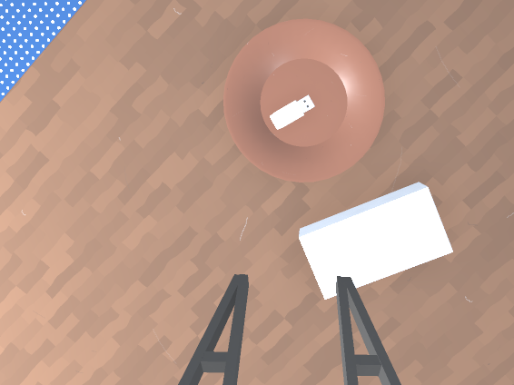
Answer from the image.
> Is the gripper more to the left than the box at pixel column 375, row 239 is? (yes/no)
yes
> Robot, how far are your fingertips from the spot at pixel column 417, row 67, in millimetres?
294
> sideways move needed to align with the USB stick, in millimetres?
3 left
> How much distance separates the camera from the plate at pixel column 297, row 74, in millimetres?
360
> Hey, is the spot at pixel column 318, row 258 within 120 millimetres of your fingertips right now? (yes/no)
no
> Is the spot at pixel column 242, row 38 inside 500 millimetres of the manipulator's finger tips? (yes/no)
yes
> Within 37 millimetres, is the end effector aimed at the plate? (yes/no)
no
